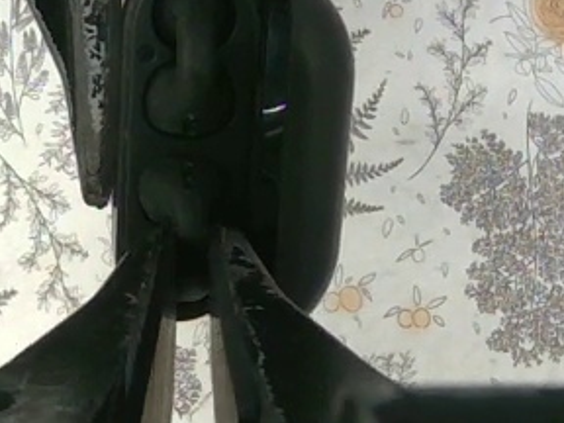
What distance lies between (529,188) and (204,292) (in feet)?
1.098

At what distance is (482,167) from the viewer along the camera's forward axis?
0.456m

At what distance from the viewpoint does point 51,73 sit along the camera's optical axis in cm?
43.5

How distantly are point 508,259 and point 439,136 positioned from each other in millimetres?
72

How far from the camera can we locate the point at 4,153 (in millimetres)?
428

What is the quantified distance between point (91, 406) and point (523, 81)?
42.5 centimetres

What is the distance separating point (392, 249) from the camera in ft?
1.461

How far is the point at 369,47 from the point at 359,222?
3.71 inches

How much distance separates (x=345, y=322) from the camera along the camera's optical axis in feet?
1.439

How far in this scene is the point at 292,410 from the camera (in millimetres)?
75

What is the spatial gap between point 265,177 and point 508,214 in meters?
0.331

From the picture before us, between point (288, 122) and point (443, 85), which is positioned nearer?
point (288, 122)

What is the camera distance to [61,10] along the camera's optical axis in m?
0.170

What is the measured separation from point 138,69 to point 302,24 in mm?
30

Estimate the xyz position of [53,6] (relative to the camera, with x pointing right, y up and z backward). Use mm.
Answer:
(-48, 43, -172)

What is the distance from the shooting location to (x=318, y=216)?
14.1cm

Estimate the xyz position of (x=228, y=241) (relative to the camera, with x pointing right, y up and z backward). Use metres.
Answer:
(-0.009, -0.005, -0.143)

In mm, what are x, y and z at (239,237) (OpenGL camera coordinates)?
(-7, -4, -144)

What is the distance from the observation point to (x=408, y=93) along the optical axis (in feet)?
1.497
